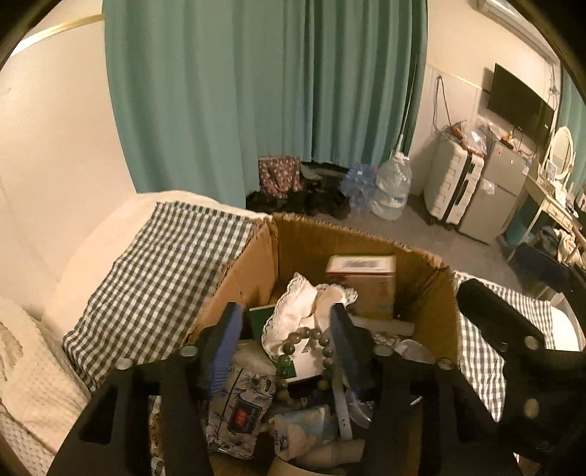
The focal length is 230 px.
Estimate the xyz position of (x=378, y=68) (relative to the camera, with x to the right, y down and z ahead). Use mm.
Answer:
(727, -1394, 1178)

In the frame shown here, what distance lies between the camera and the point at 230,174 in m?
1.03

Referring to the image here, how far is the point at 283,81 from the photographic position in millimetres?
1219

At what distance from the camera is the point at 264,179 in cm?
148.5

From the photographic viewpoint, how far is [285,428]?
0.513ft

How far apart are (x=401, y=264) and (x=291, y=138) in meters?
1.71

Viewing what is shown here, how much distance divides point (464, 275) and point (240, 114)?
45.08 inches

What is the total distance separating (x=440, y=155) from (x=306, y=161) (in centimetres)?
117.3

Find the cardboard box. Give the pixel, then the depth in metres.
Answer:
[366,241], 0.232 metres

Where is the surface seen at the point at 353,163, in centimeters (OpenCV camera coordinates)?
(62.0, -77.1, 182.4)

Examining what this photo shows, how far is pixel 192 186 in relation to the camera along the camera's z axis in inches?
32.62

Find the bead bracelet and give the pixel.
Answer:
(303, 351)

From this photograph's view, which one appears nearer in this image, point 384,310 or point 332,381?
point 332,381

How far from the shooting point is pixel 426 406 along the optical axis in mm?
54

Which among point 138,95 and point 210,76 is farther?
point 210,76

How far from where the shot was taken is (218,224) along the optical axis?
0.44m

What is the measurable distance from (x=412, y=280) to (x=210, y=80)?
3.025ft

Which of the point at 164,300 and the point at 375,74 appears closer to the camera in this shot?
the point at 164,300

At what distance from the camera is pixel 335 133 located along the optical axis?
5.647 ft
